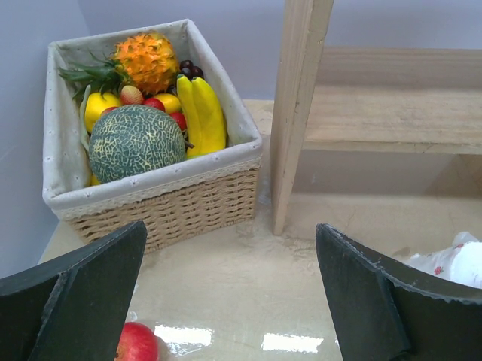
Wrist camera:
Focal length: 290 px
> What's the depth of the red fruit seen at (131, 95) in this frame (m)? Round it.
0.47 m
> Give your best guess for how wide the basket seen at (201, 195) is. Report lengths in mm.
251 mm
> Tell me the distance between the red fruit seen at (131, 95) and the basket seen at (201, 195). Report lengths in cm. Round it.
21 cm
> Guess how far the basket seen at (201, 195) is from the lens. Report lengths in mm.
396 mm
